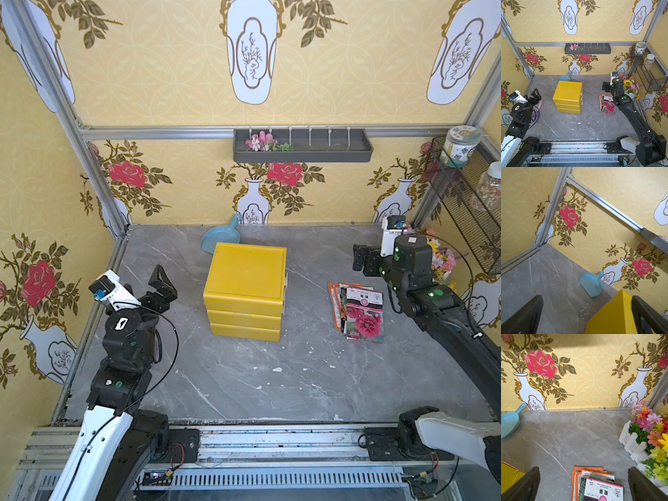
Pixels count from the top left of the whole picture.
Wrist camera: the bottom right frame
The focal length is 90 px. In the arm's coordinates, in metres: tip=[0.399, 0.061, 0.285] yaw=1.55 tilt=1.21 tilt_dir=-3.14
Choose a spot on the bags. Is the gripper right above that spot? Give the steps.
Bags: pixel (597, 484)
Spot straight below the gripper: (586, 497)
Offset right in the picture ≈ 0.036 m
Offset up in the picture ≈ 0.030 m
Picture right, in the arm's axes = (cos(yaw), sin(yaw)) = (cos(1.55), sin(1.55)) = (0.021, 1.000)
Picture up, in the arm's axes = (-sin(yaw), cos(yaw)) = (-1.000, 0.021)
Move = offset right · picture right + offset up · picture up = 0.036 · (0.021, 1.000) + 0.030 · (-1.000, 0.021) = (-0.029, 0.037) m
New position = tip + move = (0.399, 0.061) + (-0.029, 0.037) = (0.370, 0.098) m
Length of the move = √((-0.029)² + 0.037²) = 0.047 m
Lined up (within 0.02 m)? 0.047 ≥ 0.02, so no
